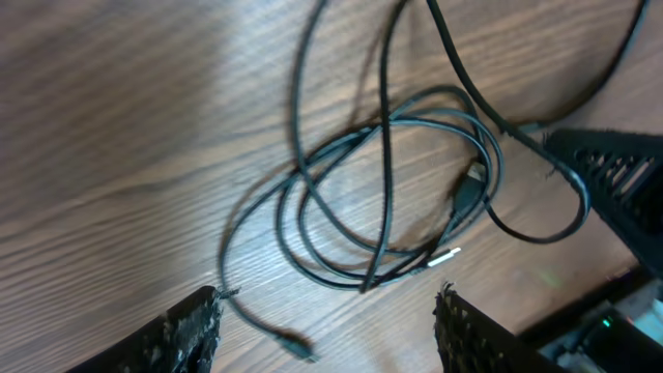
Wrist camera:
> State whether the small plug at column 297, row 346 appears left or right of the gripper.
left
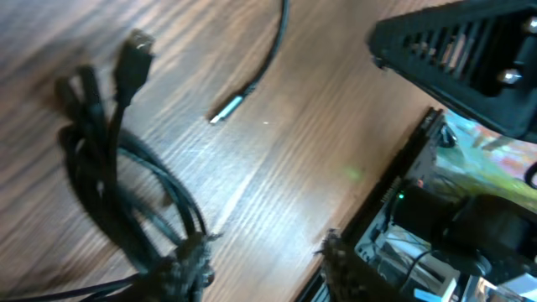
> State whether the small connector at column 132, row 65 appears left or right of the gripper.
left
